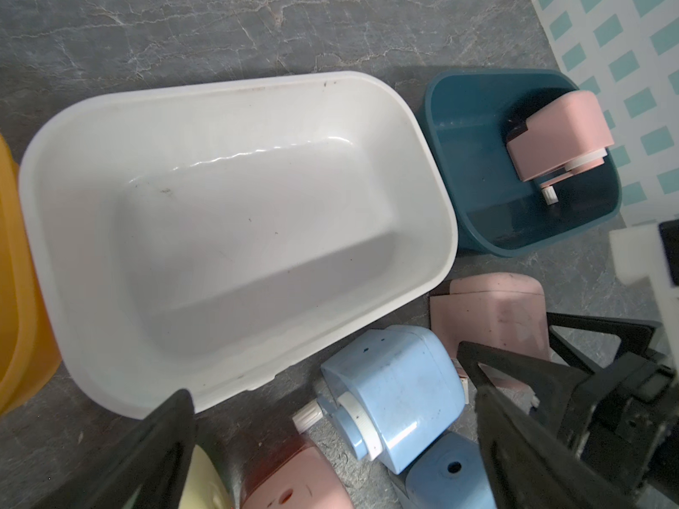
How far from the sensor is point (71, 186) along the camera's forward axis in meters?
0.15

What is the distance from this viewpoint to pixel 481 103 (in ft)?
1.05

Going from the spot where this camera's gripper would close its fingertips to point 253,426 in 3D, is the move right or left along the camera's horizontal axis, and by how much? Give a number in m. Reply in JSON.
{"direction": "left", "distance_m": 0.058}

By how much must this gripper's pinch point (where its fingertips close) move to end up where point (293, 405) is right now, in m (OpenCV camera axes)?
(-0.031, 0.057, 0.118)

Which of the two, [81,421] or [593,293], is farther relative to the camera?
[593,293]

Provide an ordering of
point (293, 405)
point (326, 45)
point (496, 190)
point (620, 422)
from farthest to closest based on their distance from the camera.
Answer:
1. point (496, 190)
2. point (326, 45)
3. point (293, 405)
4. point (620, 422)

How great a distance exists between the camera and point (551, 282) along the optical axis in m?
0.35

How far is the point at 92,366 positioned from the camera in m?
0.13

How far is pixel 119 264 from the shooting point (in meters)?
0.19

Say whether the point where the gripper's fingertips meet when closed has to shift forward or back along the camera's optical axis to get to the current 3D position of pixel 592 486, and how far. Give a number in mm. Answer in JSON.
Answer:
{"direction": "back", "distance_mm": 41}

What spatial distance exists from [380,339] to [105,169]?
207mm

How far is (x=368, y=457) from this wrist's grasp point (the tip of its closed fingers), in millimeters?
89

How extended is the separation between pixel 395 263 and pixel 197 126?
7.39 inches

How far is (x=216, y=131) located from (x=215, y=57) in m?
0.10

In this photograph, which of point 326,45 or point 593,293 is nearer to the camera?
point 326,45

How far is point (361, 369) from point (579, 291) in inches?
13.50

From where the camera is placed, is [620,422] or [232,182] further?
[232,182]

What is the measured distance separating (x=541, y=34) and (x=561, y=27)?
105mm

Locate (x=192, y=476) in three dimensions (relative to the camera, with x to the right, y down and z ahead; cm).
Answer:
(-6.8, 9.6, 13.2)

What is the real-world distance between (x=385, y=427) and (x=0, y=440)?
212mm

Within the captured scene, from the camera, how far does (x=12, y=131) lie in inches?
7.09

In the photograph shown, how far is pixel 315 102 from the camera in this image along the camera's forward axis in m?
0.22

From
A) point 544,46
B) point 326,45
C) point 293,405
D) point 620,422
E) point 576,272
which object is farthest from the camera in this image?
point 544,46

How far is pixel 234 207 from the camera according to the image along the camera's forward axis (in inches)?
8.72

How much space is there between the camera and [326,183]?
25.6 centimetres

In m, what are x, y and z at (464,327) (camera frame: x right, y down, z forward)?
(0.100, 0.055, 0.234)

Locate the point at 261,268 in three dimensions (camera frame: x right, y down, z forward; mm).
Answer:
(-61, 10, 221)
